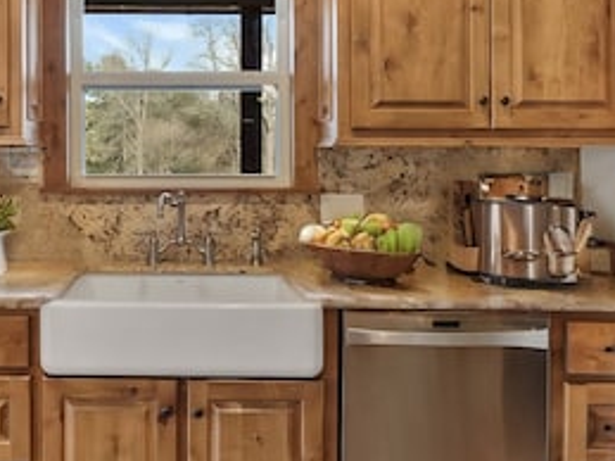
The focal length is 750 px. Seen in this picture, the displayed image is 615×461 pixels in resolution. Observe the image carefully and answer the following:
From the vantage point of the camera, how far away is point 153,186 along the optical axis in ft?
9.45

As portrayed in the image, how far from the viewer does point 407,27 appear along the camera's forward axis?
8.55ft

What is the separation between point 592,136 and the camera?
9.03 feet

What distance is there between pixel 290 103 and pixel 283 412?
1.24 m

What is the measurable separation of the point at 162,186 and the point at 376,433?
1.21 m

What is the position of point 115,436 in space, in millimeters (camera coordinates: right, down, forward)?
(-586, 620, 2224)

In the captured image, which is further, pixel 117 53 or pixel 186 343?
pixel 117 53

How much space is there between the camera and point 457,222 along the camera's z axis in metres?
2.93

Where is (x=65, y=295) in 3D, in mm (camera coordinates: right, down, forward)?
(-770, 209, 2285)

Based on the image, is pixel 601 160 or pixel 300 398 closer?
pixel 300 398

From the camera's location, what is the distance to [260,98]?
2988 millimetres

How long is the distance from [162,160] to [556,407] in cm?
160

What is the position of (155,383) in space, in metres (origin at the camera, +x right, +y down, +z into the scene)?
(-0.46, 0.46, 2.23)

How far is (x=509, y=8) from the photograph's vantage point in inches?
104

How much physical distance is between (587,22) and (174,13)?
146cm

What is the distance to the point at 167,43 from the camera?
2897 millimetres

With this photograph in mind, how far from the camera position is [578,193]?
311 cm

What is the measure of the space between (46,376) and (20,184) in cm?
93

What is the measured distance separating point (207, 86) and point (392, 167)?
791 millimetres

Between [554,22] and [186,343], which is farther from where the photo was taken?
[554,22]

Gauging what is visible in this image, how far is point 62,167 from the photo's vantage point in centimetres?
280
